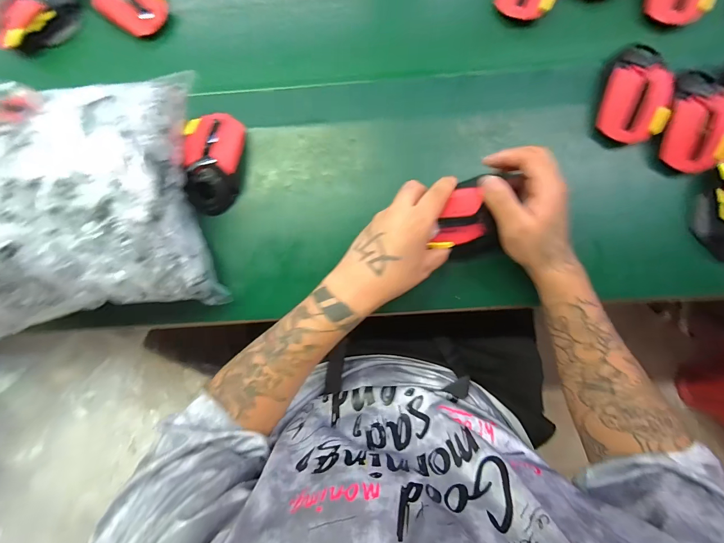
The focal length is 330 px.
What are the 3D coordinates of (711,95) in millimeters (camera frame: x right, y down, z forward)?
(393, -198, 374)

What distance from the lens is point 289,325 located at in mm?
340

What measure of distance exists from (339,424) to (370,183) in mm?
290

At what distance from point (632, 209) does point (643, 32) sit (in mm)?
219

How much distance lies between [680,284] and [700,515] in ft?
0.856

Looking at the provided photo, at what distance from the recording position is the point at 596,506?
296 mm

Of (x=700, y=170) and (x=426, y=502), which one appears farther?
(x=700, y=170)

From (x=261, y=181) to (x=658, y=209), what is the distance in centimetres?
49.7

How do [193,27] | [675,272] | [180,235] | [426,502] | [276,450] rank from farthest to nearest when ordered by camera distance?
[193,27] > [675,272] > [180,235] > [276,450] > [426,502]

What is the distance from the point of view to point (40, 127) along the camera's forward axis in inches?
12.71

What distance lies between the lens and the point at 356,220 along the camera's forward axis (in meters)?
0.425

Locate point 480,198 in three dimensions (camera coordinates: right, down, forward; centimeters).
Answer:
(12.5, -7.7, 35.0)

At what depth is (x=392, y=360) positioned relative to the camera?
0.483 meters

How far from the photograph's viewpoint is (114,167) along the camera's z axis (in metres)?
0.311

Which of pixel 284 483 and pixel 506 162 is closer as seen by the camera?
pixel 284 483

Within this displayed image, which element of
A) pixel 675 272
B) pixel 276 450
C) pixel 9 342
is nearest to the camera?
pixel 276 450

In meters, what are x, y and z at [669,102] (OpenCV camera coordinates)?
(0.349, -0.192, 0.377)

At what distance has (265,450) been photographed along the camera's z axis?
0.333m

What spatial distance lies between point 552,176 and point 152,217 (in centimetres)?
40.9

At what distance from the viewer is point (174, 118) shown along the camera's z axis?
0.371 m

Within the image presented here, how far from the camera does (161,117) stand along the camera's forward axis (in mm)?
352

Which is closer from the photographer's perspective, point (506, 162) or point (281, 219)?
point (506, 162)

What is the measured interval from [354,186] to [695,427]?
136.2 cm
